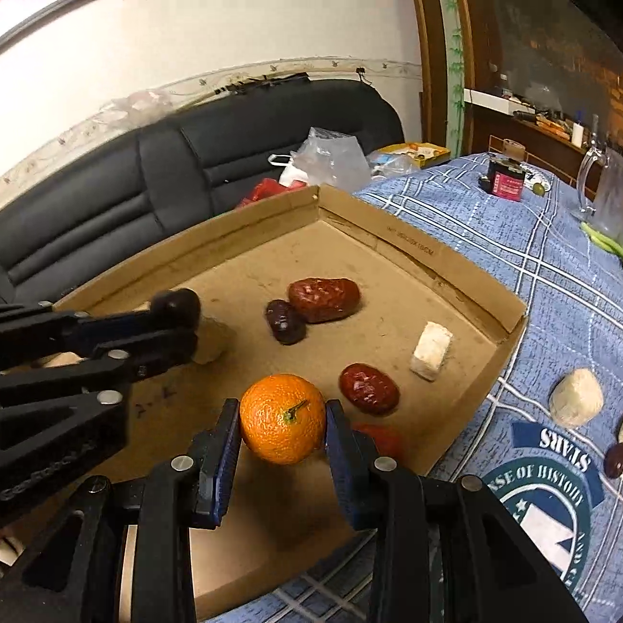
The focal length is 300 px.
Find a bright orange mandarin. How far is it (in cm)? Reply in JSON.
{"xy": [282, 411], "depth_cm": 10.1}
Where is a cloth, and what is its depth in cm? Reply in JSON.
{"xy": [490, 230], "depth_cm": 22.8}
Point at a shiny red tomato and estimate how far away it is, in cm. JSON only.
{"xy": [388, 442], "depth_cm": 11.1}
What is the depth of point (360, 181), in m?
0.646
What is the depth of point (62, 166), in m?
0.762
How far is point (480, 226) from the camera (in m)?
0.232
